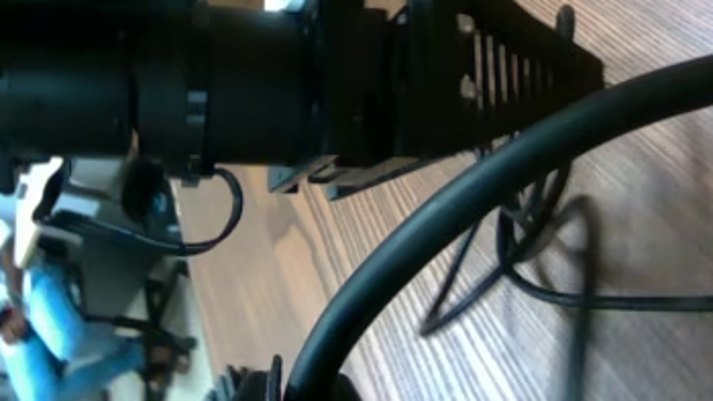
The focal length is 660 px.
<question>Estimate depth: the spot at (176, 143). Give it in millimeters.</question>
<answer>Around 198 mm.</answer>
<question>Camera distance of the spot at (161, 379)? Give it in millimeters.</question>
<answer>It's roughly 2479 mm from the lens.</answer>
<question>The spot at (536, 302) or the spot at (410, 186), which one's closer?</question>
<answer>The spot at (536, 302) is closer to the camera.</answer>
